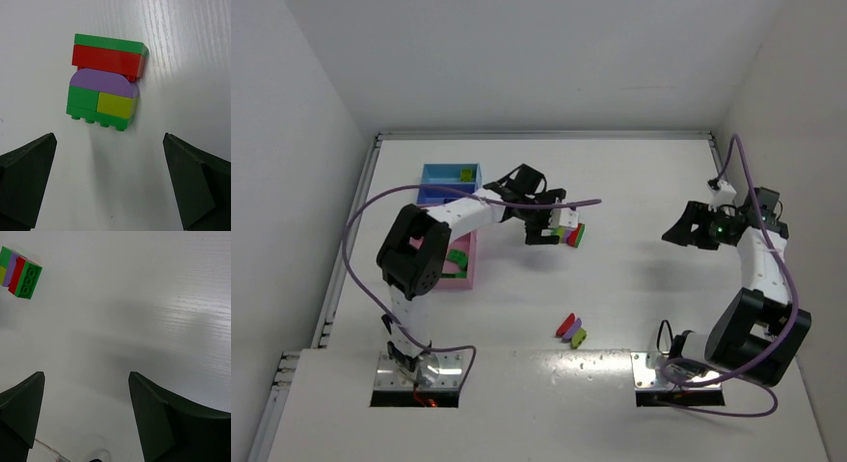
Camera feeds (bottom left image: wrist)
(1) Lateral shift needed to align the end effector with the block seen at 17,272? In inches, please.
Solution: Left by 4.7 inches
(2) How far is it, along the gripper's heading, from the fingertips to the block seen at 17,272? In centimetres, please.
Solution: 23.2 centimetres
